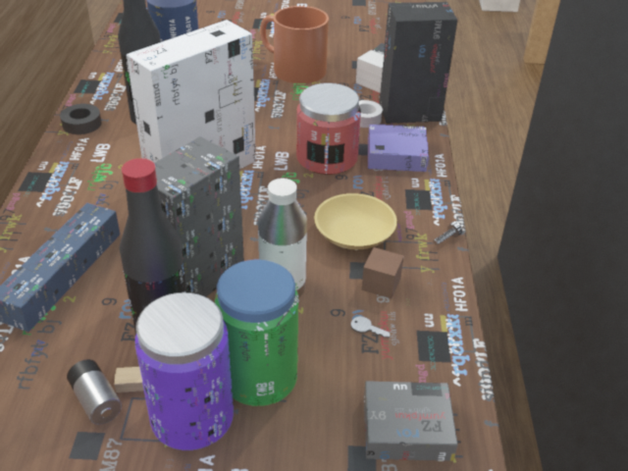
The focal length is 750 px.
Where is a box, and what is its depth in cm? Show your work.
Position in the image: (409, 421)
Edge pixels: (365, 419), (454, 422)
Span in the image = sqrt((454 - 365)^2 + (422 - 419)^2) = 89 px
Actual span ≈ 8.5 cm
Distance = focal length * actual span / span in the image = 750 * 8.5 / 89 = 71.6 cm
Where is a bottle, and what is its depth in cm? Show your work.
Position in the image: (148, 241)
Edge pixels: (120, 250), (180, 239)
Span in the image = sqrt((180 - 120)^2 + (250 - 239)^2) = 61 px
Actual span ≈ 5.8 cm
Distance = focal length * actual span / span in the image = 750 * 5.8 / 61 = 71.3 cm
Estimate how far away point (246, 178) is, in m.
1.065
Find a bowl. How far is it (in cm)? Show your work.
Position in the image: (355, 221)
Edge pixels: (315, 221), (395, 221)
Span in the image = 395 - 315 = 80 px
Actual span ≈ 10.3 cm
Distance = focal length * actual span / span in the image = 750 * 10.3 / 80 = 96.6 cm
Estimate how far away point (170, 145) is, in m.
0.966
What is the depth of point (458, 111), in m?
2.652
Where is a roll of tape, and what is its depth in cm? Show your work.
Position in the image: (80, 119)
Edge pixels: (61, 119), (100, 119)
Span in the image = 100 - 61 = 39 px
Actual span ≈ 5.8 cm
Distance = focal length * actual span / span in the image = 750 * 5.8 / 39 = 111.5 cm
